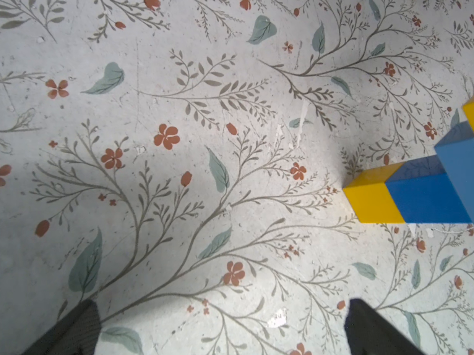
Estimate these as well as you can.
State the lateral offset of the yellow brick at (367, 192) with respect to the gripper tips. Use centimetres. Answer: right by 11.3 centimetres
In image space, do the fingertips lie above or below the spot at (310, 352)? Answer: above
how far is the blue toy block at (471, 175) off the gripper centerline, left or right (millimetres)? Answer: right by 134 millimetres
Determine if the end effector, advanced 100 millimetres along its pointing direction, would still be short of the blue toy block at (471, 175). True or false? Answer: false
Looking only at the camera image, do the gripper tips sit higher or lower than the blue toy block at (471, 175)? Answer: lower
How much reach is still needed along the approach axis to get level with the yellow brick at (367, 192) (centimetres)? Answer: 10.6 centimetres
